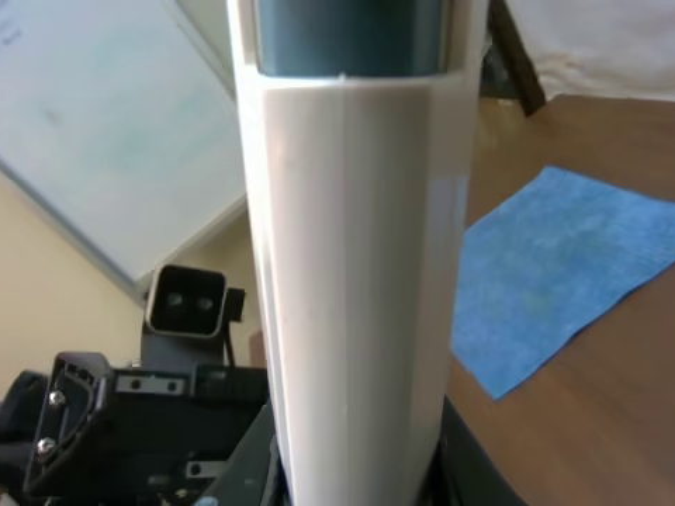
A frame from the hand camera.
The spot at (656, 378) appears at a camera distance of 40 centimeters.
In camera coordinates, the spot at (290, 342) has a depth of 6 centimeters.
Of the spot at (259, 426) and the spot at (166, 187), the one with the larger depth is the spot at (166, 187).
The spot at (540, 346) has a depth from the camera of 50 centimeters.
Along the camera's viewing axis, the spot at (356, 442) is 6 centimeters out.
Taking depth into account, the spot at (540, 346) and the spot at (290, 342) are 50 centimeters apart.
